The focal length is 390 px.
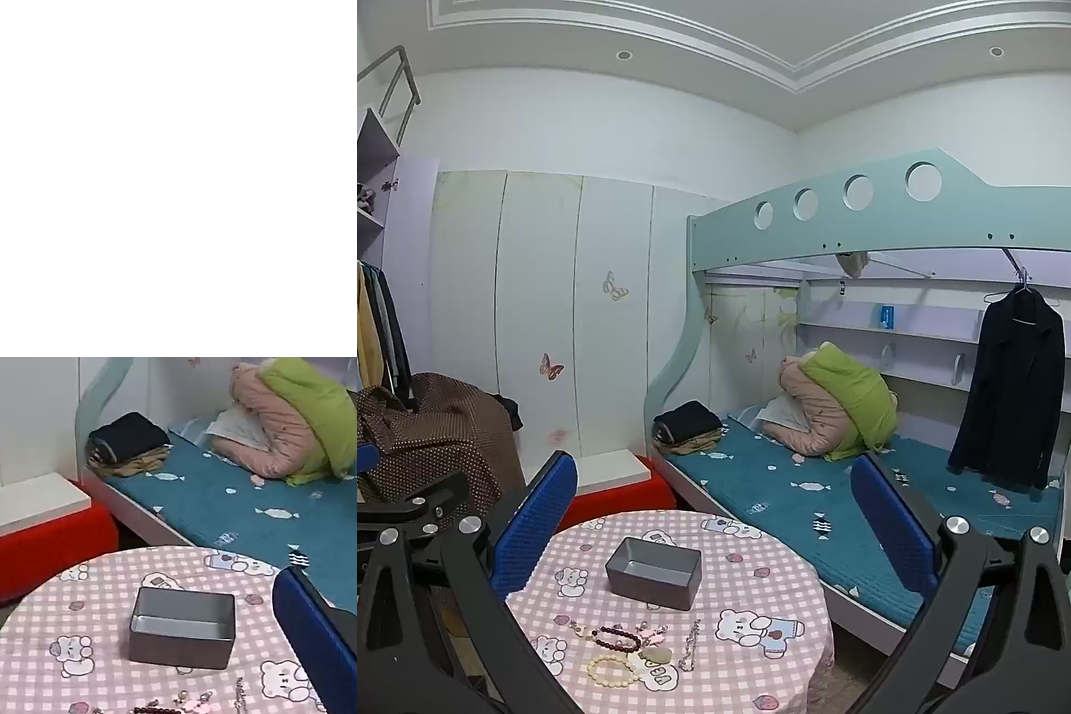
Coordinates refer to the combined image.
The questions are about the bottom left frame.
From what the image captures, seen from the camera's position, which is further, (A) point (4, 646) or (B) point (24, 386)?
(B) point (24, 386)

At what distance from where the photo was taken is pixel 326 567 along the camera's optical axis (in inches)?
46.38

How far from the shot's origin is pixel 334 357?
69.84 inches

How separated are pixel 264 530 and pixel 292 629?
125.8 centimetres

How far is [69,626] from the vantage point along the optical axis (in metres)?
0.58

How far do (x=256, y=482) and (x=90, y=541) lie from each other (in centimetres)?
74.5

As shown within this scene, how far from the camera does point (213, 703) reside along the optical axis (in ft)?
1.60

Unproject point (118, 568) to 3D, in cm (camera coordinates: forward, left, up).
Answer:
(70.5, 10.8, -6.2)

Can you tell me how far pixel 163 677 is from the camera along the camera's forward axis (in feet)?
1.71

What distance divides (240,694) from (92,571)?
0.34m

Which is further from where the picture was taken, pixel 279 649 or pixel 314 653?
pixel 279 649

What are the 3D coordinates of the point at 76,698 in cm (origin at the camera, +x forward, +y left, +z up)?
(47.2, 12.3, -22.1)

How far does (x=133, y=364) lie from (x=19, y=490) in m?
0.79

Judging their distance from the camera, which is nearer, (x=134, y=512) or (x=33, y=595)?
(x=33, y=595)

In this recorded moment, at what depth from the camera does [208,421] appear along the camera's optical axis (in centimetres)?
200.5

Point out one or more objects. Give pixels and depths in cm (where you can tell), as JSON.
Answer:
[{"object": "empty grey box", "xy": [183, 626], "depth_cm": 60.1}, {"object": "red box", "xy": [35, 554], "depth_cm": 138.9}, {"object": "bunk bed", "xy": [338, 521], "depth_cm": 140.6}, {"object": "silver chain", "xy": [241, 712]}]

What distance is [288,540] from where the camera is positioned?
130.0cm

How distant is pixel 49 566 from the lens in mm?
1457
